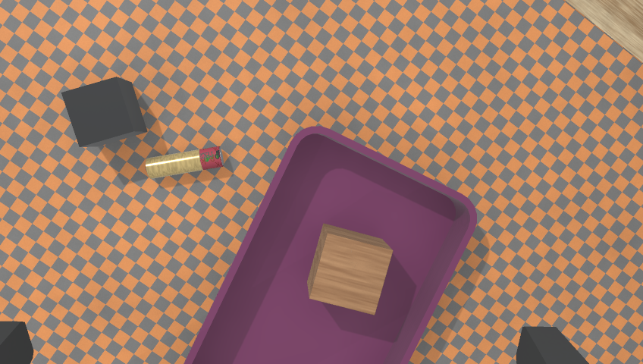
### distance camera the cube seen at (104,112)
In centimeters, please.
35.6cm

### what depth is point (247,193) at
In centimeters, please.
40.1cm

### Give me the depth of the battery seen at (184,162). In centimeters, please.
38.2cm

